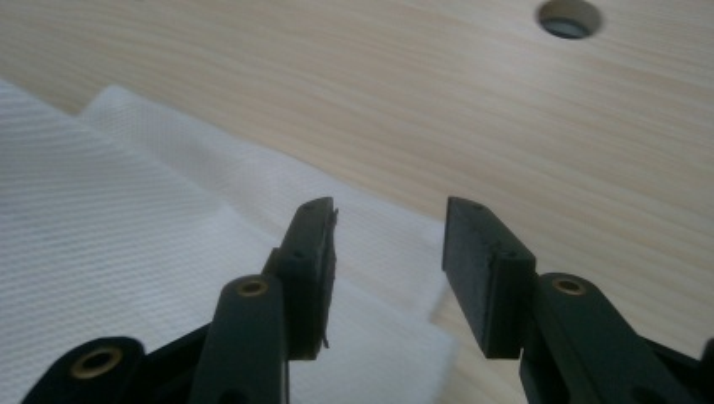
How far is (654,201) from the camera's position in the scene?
215 millimetres

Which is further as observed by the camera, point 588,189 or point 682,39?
point 682,39

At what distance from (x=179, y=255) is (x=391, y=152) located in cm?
14.9

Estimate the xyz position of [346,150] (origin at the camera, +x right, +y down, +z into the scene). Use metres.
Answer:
(-0.007, -0.034, 0.248)

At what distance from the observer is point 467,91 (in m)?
0.26

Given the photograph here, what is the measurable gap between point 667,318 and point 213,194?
26.8cm

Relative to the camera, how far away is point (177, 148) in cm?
26.2

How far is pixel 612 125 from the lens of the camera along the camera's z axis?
241 millimetres

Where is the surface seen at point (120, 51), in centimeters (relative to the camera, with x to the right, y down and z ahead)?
(-20.7, -13.2, 31.8)

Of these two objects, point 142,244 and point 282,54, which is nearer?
point 142,244

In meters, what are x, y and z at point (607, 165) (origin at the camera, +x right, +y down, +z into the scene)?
(0.157, -0.023, 0.228)

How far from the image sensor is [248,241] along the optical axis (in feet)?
0.73

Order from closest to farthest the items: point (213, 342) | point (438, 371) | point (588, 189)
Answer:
point (213, 342), point (438, 371), point (588, 189)

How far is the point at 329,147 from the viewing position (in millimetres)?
251

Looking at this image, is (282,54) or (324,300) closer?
(324,300)

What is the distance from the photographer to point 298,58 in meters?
0.29

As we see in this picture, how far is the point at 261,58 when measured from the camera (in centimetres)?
29.7

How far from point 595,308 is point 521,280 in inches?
0.52

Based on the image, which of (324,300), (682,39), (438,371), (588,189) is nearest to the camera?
(324,300)

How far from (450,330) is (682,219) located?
0.495 feet

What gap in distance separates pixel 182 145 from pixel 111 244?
81mm

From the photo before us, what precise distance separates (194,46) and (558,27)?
0.988ft

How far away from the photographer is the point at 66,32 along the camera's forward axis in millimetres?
338
